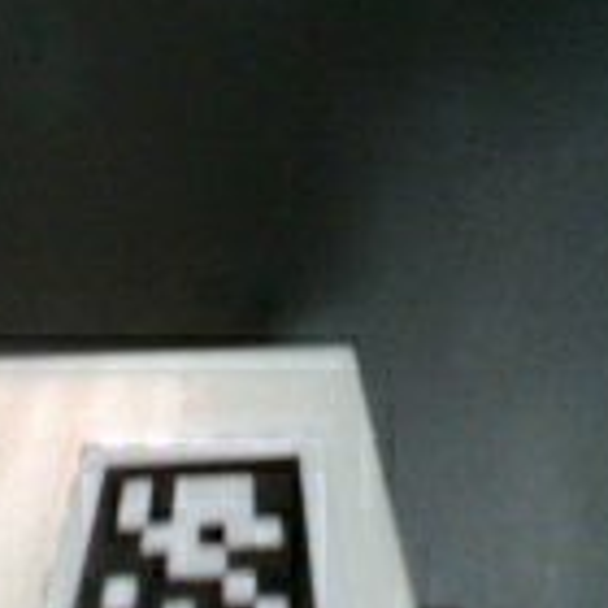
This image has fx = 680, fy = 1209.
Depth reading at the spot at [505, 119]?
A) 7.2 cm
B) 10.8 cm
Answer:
B
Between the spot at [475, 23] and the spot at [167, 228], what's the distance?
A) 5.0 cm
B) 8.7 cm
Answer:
A
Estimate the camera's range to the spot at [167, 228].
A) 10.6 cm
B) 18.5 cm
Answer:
A
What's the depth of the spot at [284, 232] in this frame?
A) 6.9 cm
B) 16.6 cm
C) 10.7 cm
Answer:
C
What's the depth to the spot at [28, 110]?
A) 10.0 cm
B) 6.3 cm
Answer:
A
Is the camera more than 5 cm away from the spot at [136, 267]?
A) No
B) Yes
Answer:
B
